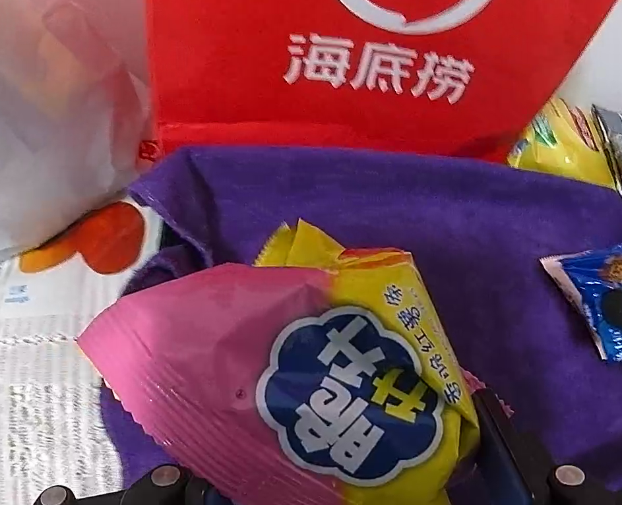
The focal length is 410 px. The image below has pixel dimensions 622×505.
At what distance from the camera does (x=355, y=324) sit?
3.16 inches

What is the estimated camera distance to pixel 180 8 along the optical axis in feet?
0.474

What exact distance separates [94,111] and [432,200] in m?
0.202

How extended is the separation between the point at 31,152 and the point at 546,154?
322 mm

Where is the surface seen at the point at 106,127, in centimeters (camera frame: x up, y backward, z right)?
(6.9, -19.4, -11.2)

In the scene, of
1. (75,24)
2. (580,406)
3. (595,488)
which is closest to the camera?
(595,488)

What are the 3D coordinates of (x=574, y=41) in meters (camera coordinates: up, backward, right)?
(0.121, -0.165, 0.137)

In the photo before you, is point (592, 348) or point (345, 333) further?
point (592, 348)

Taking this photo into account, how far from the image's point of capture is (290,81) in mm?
186

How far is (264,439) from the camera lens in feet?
0.236

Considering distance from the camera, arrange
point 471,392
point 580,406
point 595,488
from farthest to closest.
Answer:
1. point 580,406
2. point 471,392
3. point 595,488

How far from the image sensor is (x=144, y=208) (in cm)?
22.4

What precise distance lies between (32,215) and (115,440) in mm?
128

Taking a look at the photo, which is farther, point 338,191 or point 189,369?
point 338,191

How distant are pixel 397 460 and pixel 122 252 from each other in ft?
0.600

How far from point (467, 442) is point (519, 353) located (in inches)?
5.44

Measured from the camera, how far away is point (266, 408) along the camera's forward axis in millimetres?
72

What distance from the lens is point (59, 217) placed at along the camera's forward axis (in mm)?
193

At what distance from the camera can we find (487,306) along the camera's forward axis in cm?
21.1

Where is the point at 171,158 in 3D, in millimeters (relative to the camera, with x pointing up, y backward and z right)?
(48, -195, -72)

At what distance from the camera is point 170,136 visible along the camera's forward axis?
20.0 cm

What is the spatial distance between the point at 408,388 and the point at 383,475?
19mm

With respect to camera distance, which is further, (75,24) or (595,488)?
(75,24)
